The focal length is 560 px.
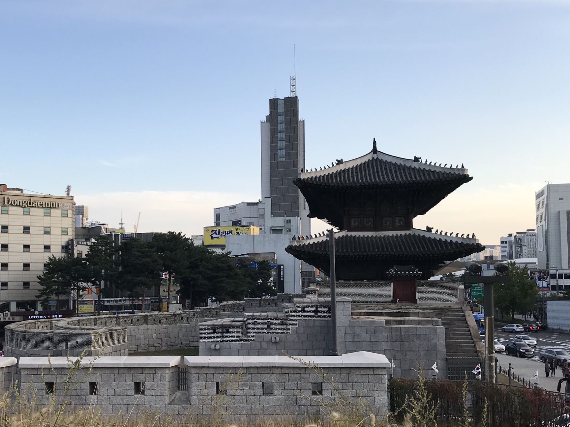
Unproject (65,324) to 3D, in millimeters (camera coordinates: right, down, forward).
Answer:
(-9179, 4642, 22697)

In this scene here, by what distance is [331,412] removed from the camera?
5721 mm

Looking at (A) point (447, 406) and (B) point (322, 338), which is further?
(B) point (322, 338)

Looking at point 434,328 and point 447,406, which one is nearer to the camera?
point 447,406

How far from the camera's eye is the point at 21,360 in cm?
1040

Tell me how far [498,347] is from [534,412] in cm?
3476

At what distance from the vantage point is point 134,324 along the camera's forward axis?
89.0 ft

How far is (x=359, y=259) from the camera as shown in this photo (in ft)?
81.7

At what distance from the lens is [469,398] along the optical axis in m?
14.1

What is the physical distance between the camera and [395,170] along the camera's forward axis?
86.8ft

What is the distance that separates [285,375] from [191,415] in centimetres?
204

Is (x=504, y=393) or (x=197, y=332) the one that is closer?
(x=504, y=393)

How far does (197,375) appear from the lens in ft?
35.0

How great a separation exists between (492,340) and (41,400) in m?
12.3

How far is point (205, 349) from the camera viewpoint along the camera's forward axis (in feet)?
63.2

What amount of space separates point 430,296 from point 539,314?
59.4 metres

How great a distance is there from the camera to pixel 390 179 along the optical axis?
25.4 m

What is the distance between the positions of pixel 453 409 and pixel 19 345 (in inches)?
580

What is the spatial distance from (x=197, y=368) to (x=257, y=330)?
9.11 metres

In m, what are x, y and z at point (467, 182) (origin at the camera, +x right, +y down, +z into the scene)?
(7.91, -1.32, 25.51)

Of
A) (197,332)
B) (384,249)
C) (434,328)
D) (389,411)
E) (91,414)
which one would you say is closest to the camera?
(91,414)

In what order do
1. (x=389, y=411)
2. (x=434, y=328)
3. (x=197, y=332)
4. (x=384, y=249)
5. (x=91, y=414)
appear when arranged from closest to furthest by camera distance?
(x=91, y=414) < (x=389, y=411) < (x=434, y=328) < (x=384, y=249) < (x=197, y=332)

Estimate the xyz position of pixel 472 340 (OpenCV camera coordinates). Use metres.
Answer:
(6.55, 4.48, 20.16)
